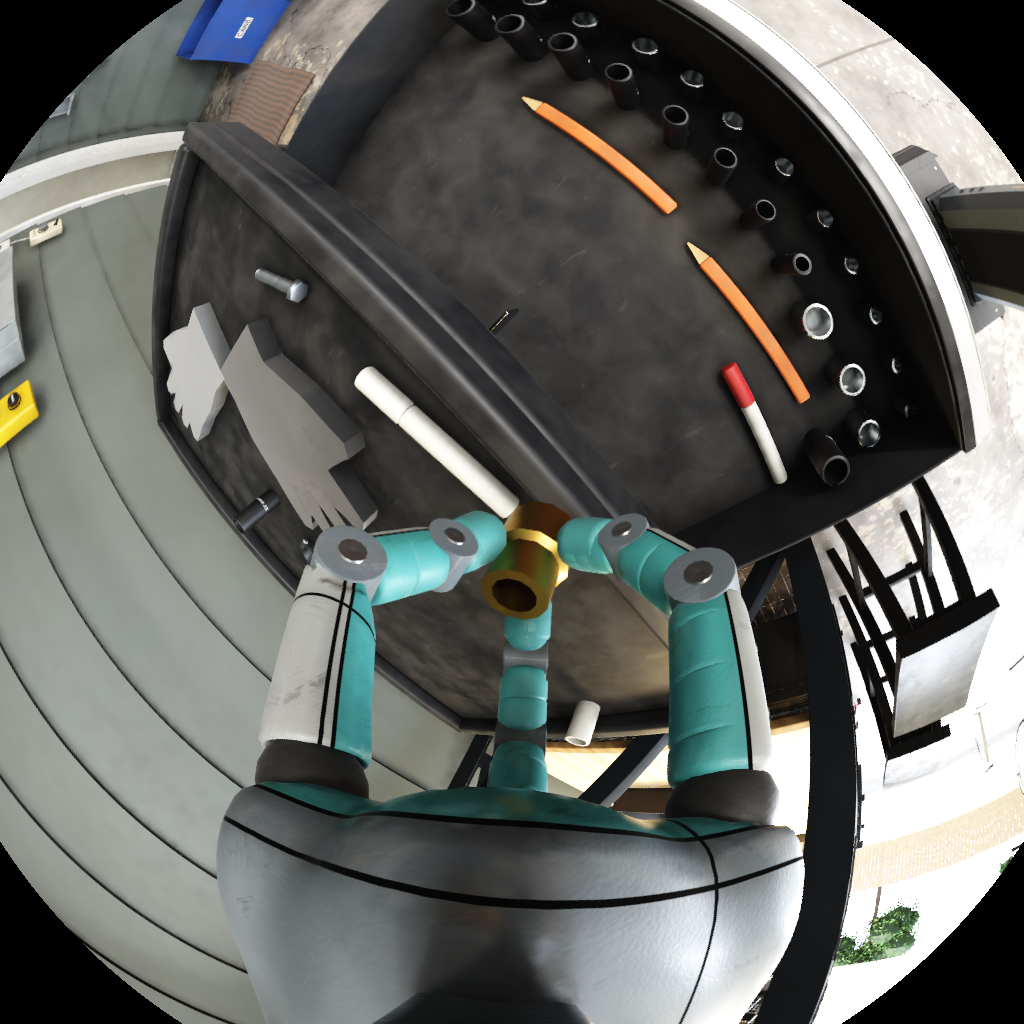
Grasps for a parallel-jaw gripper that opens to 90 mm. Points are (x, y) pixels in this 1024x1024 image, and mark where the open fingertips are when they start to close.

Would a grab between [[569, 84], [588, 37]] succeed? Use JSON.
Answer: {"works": true}

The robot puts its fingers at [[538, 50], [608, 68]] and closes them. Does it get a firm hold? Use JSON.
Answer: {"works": true}

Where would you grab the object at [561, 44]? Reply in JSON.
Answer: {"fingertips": [[547, 67], [597, 52]]}

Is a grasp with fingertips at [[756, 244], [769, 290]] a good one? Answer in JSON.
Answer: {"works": false, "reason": "slips"}

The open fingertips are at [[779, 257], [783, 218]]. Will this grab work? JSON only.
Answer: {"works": false, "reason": "finger_hits_object"}

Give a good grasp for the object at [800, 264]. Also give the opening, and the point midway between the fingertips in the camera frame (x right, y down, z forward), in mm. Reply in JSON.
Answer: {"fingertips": [[783, 242], [793, 288]], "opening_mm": 38, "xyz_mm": [211, -188, 178]}

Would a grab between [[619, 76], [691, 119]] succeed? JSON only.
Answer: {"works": false, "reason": "blocked"}

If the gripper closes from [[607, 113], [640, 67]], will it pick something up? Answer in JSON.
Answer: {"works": true}

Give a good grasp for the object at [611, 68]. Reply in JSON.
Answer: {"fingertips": [[597, 93], [650, 87]]}

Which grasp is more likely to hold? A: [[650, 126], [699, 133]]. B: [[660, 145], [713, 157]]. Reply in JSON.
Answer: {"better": "A", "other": "blocked"}

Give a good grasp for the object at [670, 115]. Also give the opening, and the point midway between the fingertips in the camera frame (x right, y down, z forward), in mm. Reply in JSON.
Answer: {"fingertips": [[648, 126], [701, 134]], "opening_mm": 41, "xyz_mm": [122, -287, 146]}

